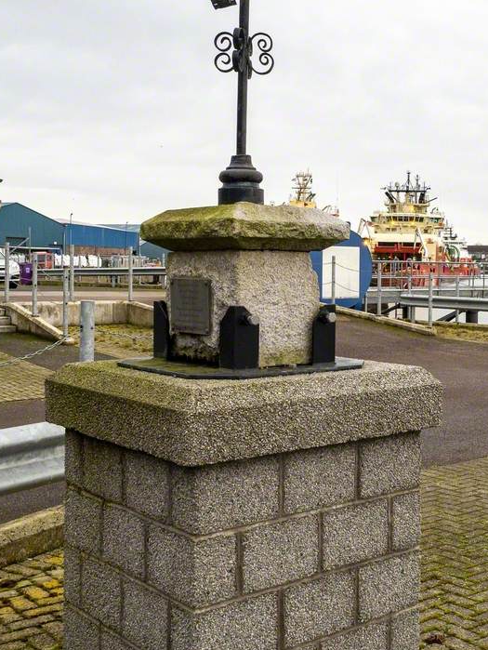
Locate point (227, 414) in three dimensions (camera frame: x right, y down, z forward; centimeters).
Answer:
(-6, 31, 304)

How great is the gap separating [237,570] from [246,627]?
0.23 meters

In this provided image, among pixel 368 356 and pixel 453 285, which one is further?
pixel 453 285

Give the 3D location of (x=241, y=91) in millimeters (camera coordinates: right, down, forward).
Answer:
(-13, -1034, 3716)

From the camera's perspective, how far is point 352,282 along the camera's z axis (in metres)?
28.7

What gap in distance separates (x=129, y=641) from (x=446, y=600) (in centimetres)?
230

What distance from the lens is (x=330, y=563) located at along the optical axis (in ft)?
11.5

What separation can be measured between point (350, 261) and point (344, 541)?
25.3 m

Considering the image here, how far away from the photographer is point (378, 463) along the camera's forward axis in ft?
11.9

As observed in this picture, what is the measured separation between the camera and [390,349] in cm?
1881

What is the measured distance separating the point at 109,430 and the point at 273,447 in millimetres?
684

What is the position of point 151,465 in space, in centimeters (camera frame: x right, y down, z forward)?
(-34, 52, 329)

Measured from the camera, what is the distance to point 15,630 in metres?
4.80

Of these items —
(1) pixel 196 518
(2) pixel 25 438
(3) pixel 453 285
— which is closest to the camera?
(1) pixel 196 518

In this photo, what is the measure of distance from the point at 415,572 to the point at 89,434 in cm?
156

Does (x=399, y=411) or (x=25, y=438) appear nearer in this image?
(x=399, y=411)

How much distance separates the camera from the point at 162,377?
11.1 feet

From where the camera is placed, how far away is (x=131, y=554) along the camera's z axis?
347 centimetres

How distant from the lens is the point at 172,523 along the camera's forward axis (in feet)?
10.5

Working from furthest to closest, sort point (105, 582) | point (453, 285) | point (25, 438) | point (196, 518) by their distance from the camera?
point (453, 285) > point (25, 438) > point (105, 582) > point (196, 518)

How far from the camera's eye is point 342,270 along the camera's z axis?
2913cm

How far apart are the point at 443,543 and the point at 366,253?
22852 mm

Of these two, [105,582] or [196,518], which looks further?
[105,582]
